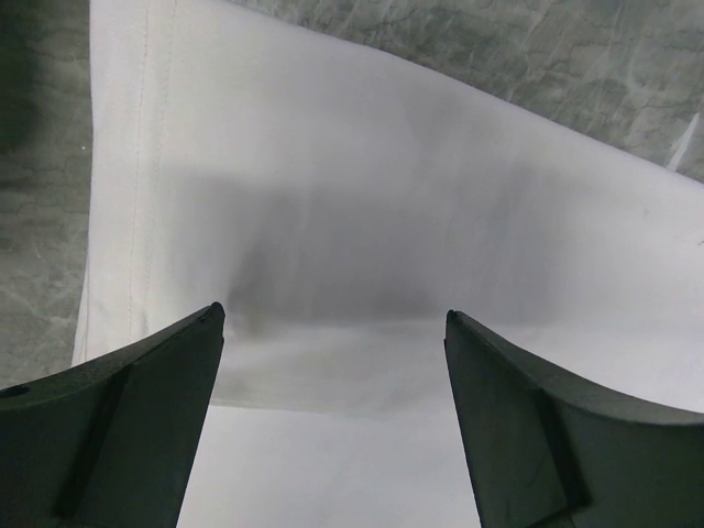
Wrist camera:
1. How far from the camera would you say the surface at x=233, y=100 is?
Depth: 0.135 metres.
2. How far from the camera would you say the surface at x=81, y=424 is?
Depth: 0.073 metres.
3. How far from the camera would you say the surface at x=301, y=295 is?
Depth: 0.166 metres.
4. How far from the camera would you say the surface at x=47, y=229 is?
Depth: 0.149 metres.
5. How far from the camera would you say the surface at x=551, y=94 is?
Depth: 0.140 metres.
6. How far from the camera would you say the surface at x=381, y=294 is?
Depth: 0.168 metres.
